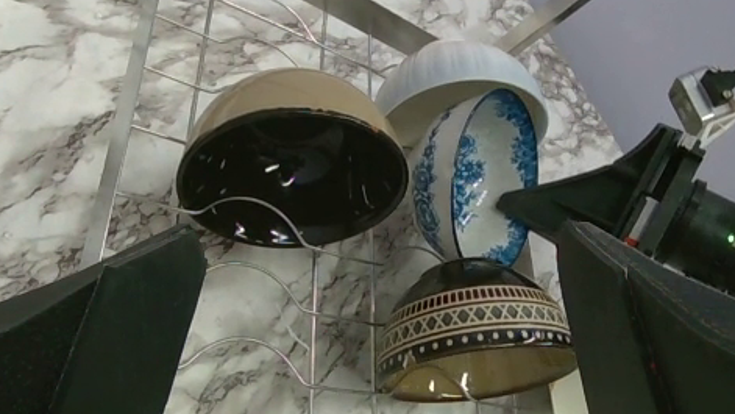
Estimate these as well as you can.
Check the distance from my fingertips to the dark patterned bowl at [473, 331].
166 mm
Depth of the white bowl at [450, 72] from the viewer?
362 mm
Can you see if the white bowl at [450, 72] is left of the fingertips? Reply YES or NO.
NO
